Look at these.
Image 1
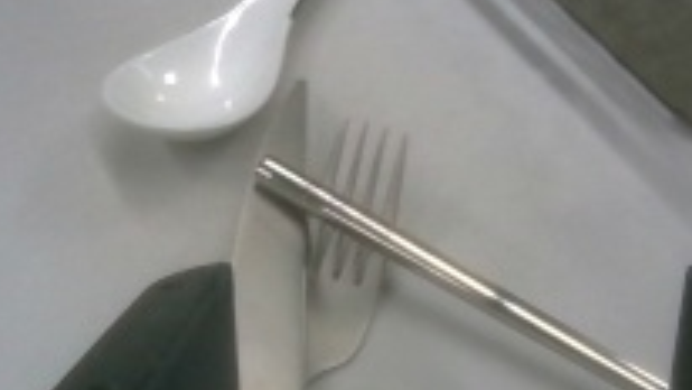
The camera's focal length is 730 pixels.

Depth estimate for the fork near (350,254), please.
About 0.195 meters from the camera.

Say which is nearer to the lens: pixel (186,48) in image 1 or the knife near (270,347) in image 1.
Going with the knife near (270,347) in image 1.

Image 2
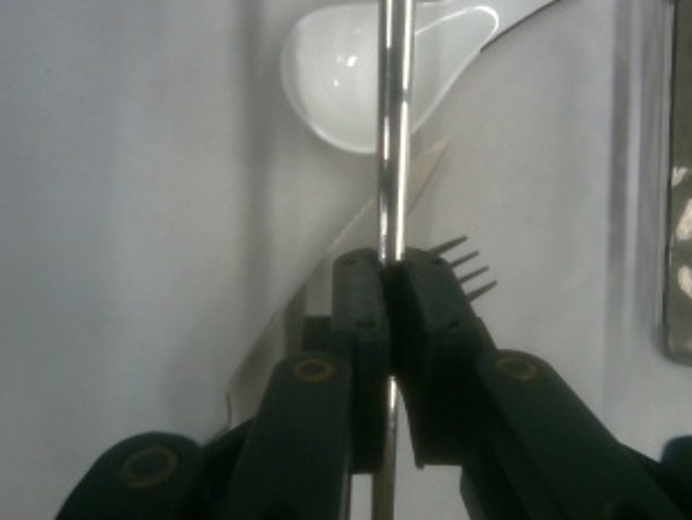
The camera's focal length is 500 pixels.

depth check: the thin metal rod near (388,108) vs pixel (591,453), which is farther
The thin metal rod near (388,108) is farther.

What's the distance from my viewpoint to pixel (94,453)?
Looks like 0.134 meters.

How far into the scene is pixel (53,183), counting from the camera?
The depth is 0.130 meters.

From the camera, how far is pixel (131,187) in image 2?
Maybe 0.136 meters.

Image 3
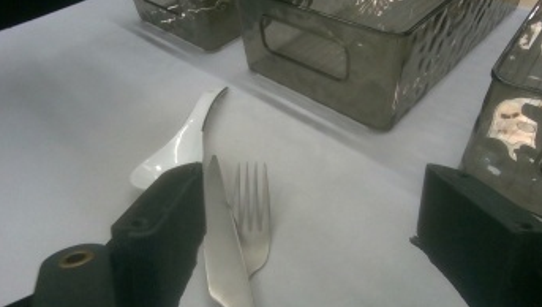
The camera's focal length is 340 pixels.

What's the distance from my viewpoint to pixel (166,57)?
It's roughly 0.360 meters from the lens.

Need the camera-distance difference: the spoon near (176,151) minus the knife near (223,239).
The spoon near (176,151) sits 0.055 meters further back.

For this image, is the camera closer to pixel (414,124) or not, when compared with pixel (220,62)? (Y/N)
Y

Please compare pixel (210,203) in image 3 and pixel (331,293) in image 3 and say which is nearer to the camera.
Pixel (331,293) in image 3 is closer to the camera.

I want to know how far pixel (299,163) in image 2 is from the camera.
The camera is 0.149 meters from pixel (299,163) in image 2.

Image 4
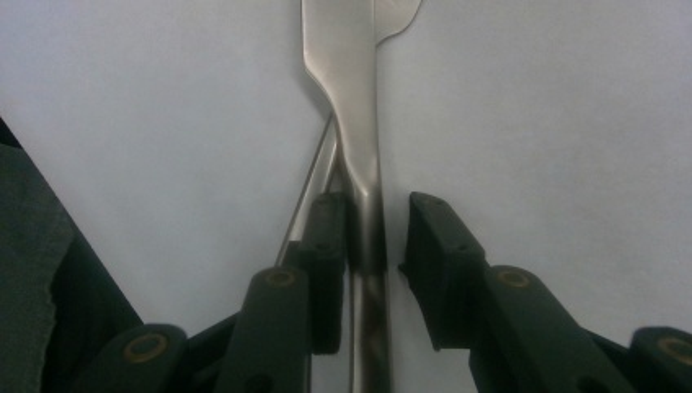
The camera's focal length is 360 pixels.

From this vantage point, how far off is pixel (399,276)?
I'd estimate 0.111 meters.

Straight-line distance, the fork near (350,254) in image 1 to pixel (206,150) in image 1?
0.056 meters

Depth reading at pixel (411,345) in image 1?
Roughly 0.179 meters.

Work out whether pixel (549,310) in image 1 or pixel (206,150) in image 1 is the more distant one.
I'd go with pixel (206,150) in image 1.

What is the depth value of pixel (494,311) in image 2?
Somewhere near 0.168 meters.

